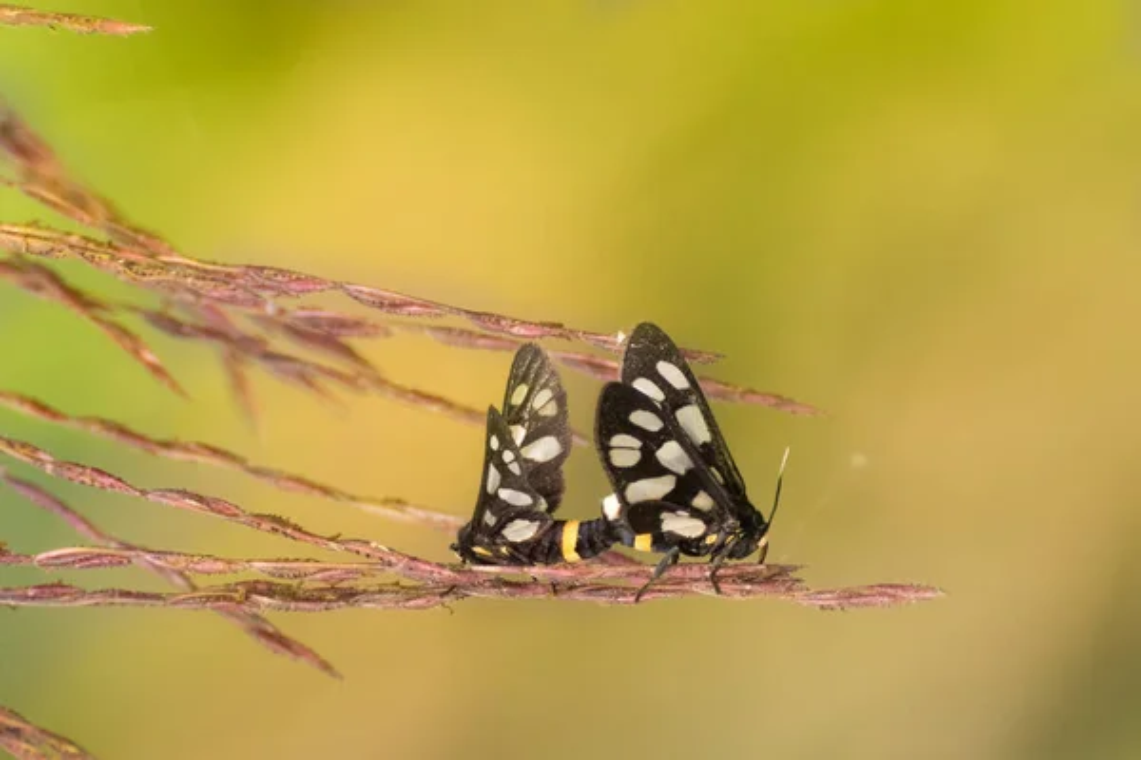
The moth @ x=672, y=462 — real length, in inches?

approximately 0.8in

width of the mating moth pair, in inches?

approximately 0.9in

What's the grasp width for the moth @ x=672, y=462, in inches?

approximately 0.6in

